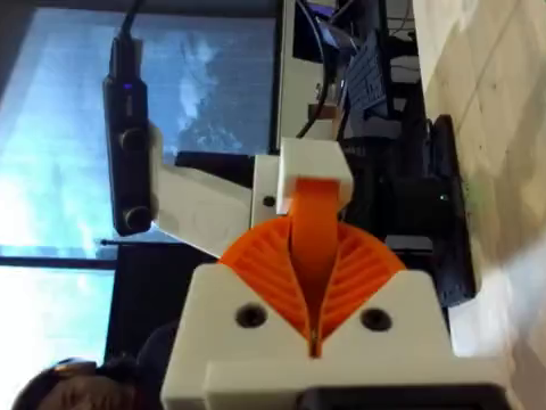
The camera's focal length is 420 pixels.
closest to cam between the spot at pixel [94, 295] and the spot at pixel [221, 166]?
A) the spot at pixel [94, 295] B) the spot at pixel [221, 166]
B
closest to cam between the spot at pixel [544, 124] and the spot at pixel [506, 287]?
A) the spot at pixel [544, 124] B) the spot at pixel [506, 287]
A
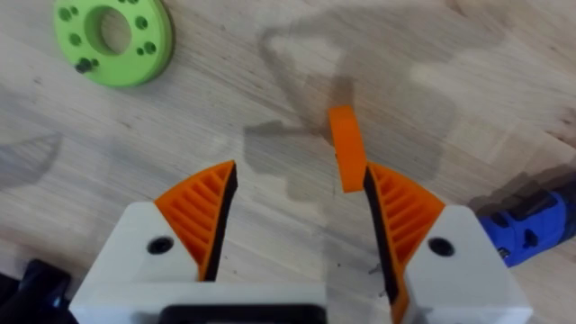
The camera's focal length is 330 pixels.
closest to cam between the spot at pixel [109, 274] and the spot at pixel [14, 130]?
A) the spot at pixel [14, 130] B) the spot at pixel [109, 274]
B
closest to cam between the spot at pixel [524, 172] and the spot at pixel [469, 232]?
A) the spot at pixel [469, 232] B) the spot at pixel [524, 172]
A
